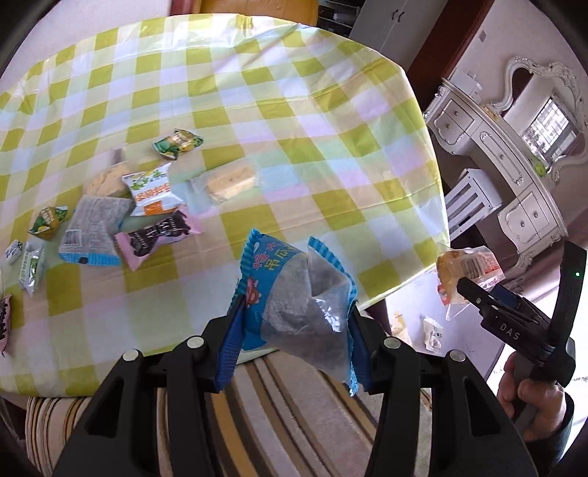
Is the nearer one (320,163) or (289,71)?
(320,163)

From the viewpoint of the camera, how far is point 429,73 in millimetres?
979

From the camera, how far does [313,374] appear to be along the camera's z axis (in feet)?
0.502

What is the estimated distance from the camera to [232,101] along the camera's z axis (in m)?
0.330

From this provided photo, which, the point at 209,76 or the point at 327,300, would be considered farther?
the point at 209,76

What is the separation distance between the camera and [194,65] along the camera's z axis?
328 millimetres

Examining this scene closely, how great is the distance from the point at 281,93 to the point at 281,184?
0.740ft

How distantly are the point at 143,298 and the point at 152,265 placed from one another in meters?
0.033

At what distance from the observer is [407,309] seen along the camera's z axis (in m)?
0.393

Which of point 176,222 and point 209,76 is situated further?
point 209,76

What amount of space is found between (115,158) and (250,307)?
0.276m

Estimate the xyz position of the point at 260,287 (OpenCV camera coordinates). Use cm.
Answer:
(-1.7, 2.2, 10.9)

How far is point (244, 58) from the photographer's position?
35.3 cm

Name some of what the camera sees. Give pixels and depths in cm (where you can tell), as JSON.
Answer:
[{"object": "blue-edged clear snack bag", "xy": [294, 294]}, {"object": "striped cushion", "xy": [276, 422], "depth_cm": 11.7}, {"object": "checked tablecloth", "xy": [257, 110], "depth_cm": 33.4}]

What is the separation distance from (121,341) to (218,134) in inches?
11.41

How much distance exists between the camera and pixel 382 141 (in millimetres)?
335

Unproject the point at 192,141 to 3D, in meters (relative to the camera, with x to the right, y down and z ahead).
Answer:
(-0.130, -0.129, 0.244)

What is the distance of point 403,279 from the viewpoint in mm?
253
